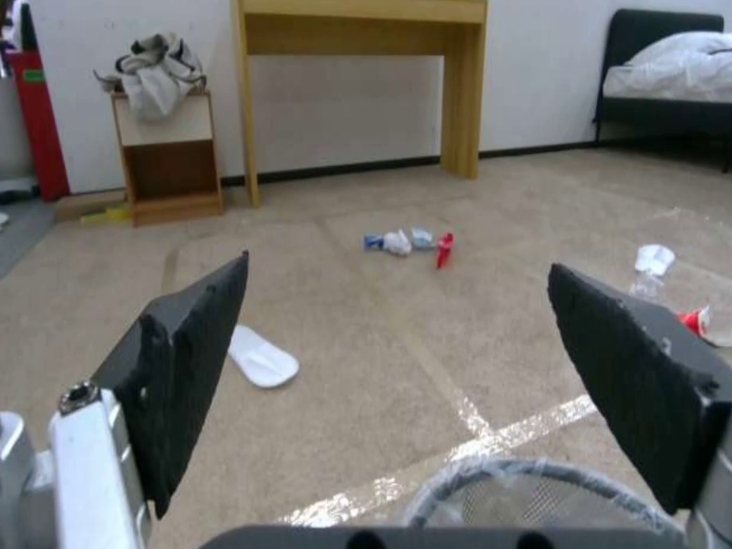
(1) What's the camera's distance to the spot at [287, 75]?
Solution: about 2.30 meters
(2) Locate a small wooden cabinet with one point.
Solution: [168, 157]
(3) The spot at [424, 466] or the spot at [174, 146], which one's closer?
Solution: the spot at [424, 466]
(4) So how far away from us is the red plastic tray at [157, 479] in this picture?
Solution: No red plastic tray in view, so I can't say.
